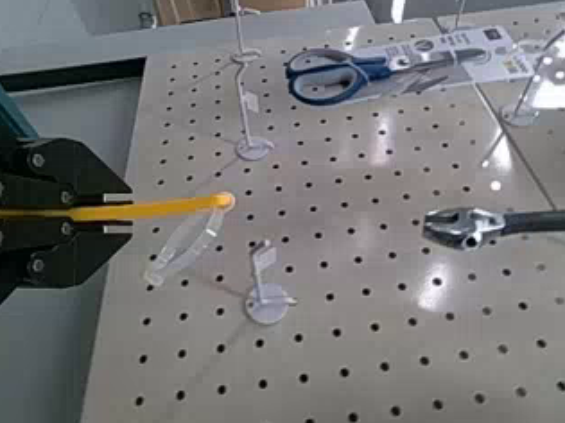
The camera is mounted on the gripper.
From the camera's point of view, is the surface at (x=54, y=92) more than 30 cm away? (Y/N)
Y
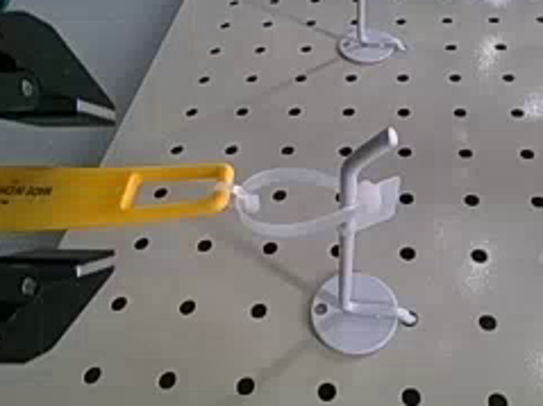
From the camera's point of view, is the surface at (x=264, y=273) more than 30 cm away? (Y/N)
N
